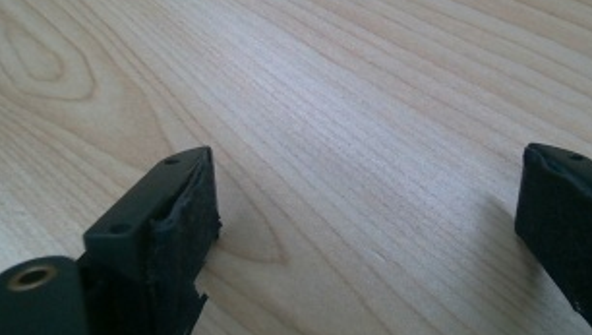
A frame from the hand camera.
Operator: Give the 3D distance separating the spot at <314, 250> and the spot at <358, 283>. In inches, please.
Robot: 0.5 inches
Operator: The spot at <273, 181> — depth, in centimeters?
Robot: 11.1 centimeters
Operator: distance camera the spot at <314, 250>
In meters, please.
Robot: 0.102 meters
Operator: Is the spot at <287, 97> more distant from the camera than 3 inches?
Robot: yep
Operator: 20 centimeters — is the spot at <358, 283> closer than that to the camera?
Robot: yep
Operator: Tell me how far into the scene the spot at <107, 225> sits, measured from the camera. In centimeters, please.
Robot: 6.5 centimeters
